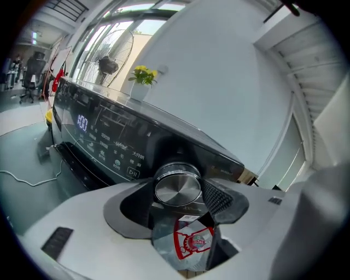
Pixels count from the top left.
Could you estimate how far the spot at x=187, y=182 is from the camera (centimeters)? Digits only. 10.2
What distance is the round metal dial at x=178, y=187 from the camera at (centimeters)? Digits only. 10.3
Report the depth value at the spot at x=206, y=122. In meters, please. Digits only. 0.841
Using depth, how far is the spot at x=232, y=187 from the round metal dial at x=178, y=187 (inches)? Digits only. 2.6
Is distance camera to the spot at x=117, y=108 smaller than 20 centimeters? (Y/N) Y
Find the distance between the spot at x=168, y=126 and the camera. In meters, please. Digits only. 0.093
